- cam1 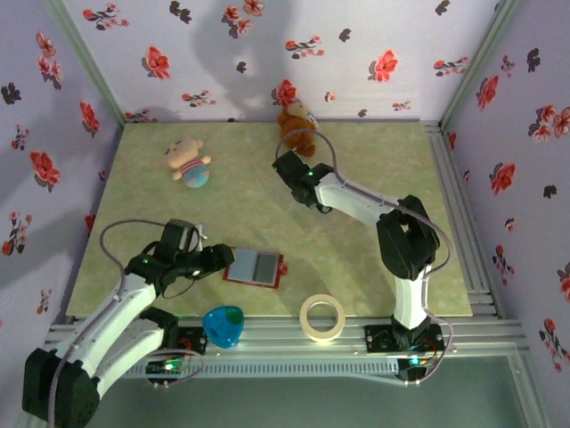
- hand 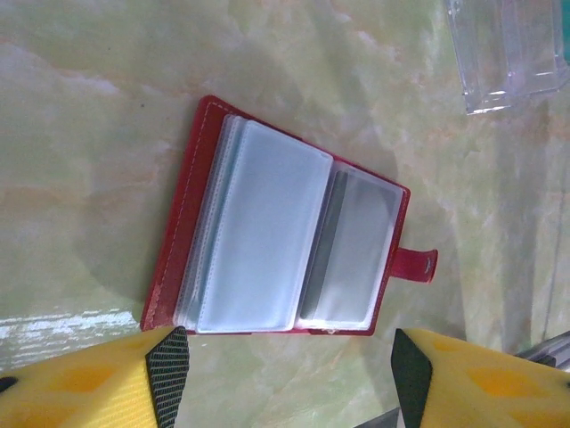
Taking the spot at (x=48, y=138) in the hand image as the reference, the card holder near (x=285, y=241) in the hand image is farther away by 2.0 inches.
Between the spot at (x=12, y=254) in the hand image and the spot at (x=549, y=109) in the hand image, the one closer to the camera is the spot at (x=12, y=254) in the hand image.
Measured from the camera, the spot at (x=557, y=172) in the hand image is 16.7 inches away.
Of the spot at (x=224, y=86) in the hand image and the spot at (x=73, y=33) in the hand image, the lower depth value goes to the spot at (x=73, y=33) in the hand image.
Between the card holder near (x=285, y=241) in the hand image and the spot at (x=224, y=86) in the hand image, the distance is 3.0 inches.
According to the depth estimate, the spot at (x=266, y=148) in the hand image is 6.3 inches from the camera.
